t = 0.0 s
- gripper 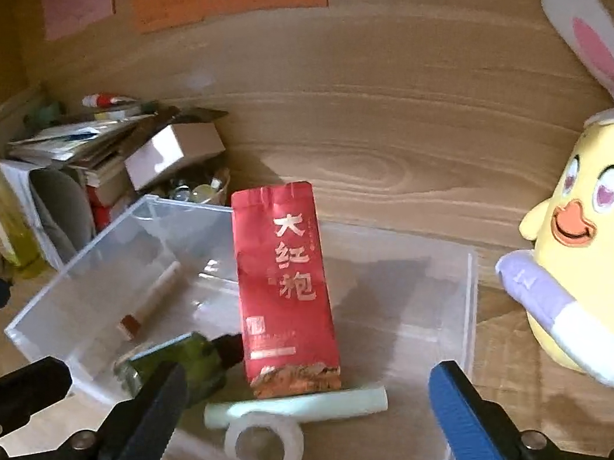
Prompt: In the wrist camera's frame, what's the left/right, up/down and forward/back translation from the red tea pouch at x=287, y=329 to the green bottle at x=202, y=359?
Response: Left: 5.0 cm, down: 1.7 cm, back: 1.0 cm.

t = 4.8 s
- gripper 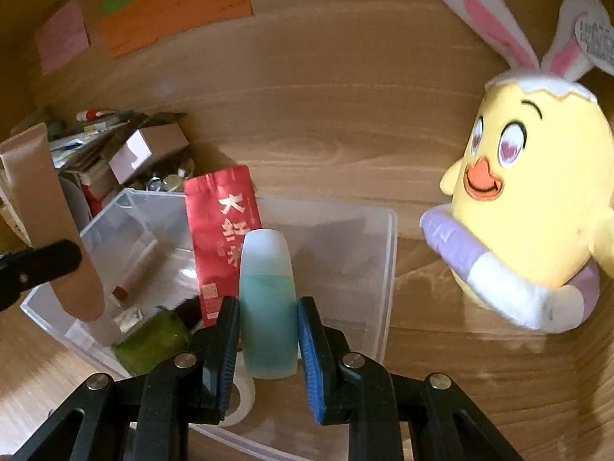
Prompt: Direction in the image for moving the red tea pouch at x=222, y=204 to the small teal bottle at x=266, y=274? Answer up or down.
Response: Down.

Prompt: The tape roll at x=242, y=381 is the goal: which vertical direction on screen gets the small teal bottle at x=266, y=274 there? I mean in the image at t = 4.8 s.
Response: Down.

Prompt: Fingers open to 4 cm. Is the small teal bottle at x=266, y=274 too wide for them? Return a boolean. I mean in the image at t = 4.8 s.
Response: False

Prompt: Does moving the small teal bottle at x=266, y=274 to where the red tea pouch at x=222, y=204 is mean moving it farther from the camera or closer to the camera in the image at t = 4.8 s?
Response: Farther.

